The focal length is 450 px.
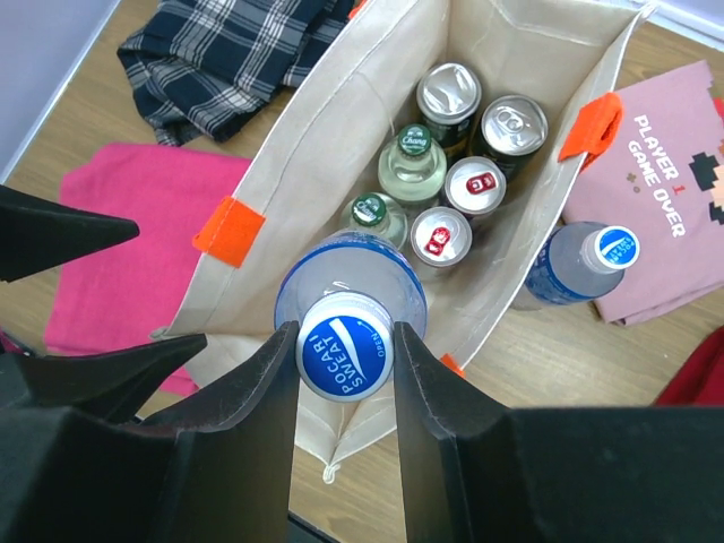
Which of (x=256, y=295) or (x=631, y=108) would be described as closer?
(x=256, y=295)

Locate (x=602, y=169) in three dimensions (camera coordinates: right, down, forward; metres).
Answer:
(0.262, -0.115, 0.486)

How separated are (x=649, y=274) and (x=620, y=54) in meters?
0.297

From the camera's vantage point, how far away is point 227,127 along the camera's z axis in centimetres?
52.6

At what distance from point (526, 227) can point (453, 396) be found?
0.256 metres

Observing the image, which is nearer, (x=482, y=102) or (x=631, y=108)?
(x=482, y=102)

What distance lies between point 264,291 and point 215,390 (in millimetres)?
255

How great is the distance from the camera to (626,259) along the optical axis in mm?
293

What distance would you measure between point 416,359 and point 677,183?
0.508 metres

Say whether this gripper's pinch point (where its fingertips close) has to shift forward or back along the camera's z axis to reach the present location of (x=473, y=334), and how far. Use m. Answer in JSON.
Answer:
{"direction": "forward", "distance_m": 0.126}

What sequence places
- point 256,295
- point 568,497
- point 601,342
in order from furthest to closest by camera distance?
1. point 601,342
2. point 256,295
3. point 568,497

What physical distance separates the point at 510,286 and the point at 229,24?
0.468 meters

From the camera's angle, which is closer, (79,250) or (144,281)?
(79,250)

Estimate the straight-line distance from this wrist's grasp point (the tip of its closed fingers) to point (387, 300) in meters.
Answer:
0.019

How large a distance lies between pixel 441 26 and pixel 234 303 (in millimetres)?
264

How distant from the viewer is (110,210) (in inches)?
20.31

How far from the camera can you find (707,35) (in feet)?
1.703

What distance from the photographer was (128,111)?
561 mm

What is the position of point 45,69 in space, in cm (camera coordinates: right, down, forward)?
(-42.6, -27.3, 58.6)

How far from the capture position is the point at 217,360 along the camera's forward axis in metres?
0.289

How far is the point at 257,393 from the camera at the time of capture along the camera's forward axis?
0.290 feet

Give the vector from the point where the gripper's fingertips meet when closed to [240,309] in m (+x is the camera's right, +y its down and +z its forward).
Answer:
(-0.084, 0.006, 0.171)

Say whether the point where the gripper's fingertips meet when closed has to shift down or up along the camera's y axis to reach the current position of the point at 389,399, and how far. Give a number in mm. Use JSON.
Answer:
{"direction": "down", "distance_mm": 62}

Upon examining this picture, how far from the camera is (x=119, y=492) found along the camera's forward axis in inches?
1.73

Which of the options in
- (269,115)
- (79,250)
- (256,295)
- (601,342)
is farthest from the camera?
(269,115)

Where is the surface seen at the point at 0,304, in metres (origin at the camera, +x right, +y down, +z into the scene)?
(-0.445, 0.038, 0.536)

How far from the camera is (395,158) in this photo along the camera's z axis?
38.1cm
